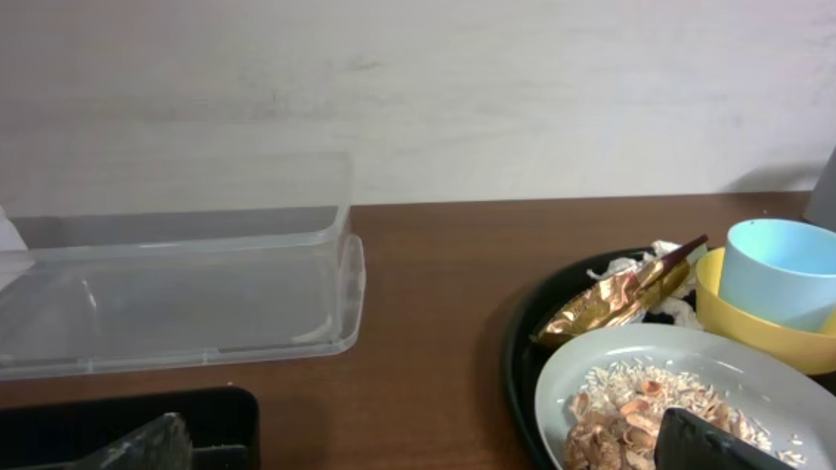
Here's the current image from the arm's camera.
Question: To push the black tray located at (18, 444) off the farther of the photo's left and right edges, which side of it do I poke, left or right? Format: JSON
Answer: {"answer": "left"}

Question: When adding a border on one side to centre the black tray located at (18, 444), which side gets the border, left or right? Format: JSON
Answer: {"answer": "left"}

